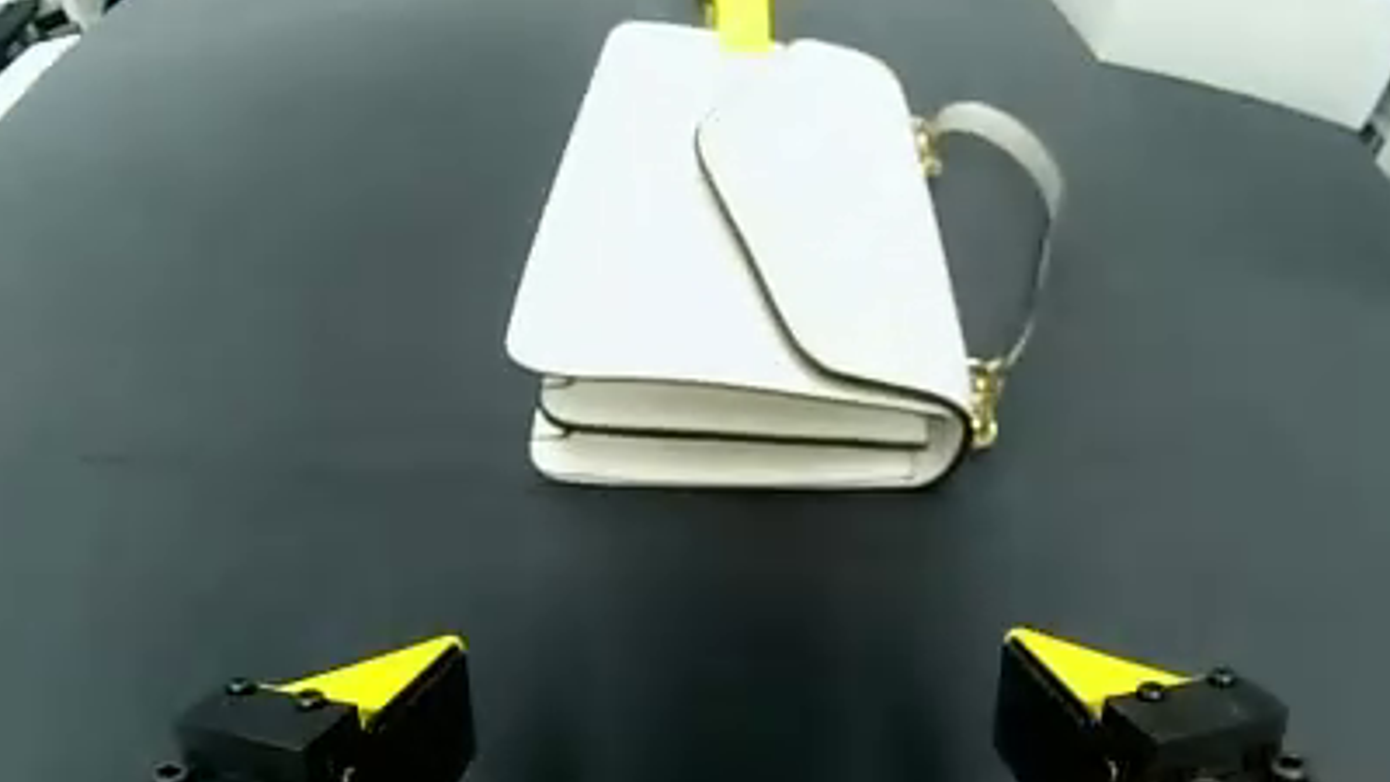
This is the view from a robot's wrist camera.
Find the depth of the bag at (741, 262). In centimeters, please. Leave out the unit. 21.3
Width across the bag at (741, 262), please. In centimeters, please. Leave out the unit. 12.8
